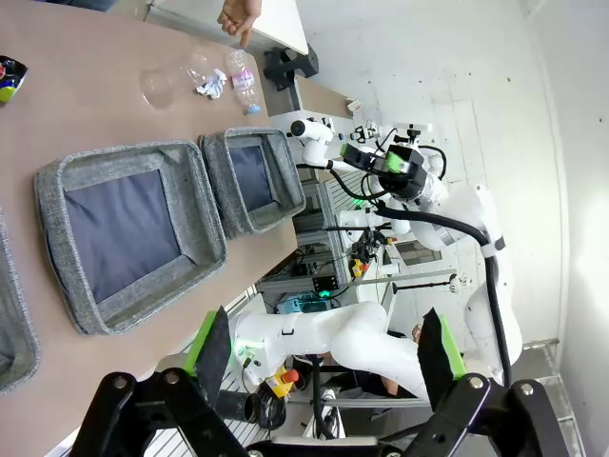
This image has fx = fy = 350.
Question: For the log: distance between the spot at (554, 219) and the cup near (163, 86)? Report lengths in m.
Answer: 2.89 meters

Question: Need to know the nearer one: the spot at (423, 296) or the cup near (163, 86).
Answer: The cup near (163, 86)

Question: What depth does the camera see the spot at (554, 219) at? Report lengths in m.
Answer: 2.33 meters

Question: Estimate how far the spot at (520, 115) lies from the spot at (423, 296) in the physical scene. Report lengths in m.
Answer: 1.69 meters

